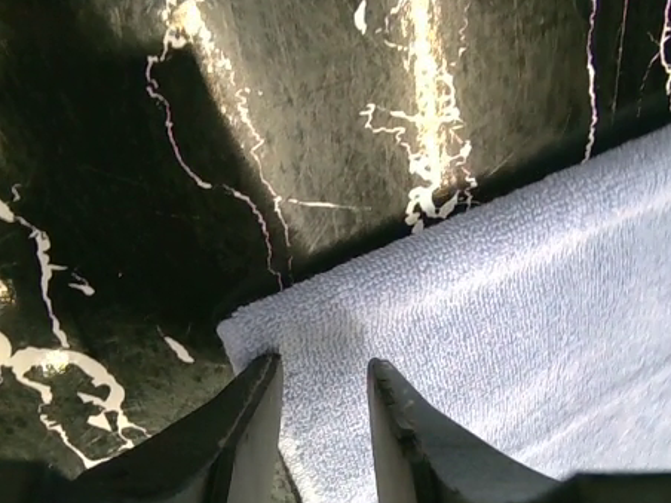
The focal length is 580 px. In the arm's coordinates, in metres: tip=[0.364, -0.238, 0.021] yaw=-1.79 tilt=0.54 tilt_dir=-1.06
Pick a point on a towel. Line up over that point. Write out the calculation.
Towel: at (601, 319)
Spot straight below the gripper: (310, 355)
Offset right in the picture ≈ 0.104 m
Offset up in the picture ≈ -0.011 m (measured parallel to the ground, though from here the point appears above the landing spot)
Picture right, in the arm's axes = (cos(yaw), sin(yaw)) = (cos(-1.79), sin(-1.79)) = (-0.217, -0.976)
Picture up, in the arm's axes = (-sin(yaw), cos(yaw)) = (0.976, -0.217)
Move = offset right · picture right + offset up · picture up = 0.104 · (-0.217, -0.976) + (-0.011) · (0.976, -0.217) = (-0.033, -0.099) m
Goal = tip + move = (0.364, -0.238) + (-0.033, -0.099) = (0.331, -0.337) m
Length of the move = √((-0.033)² + (-0.099)²) = 0.104 m
Lined up before moving (within 0.02 m)? 0.104 ≥ 0.02, so no
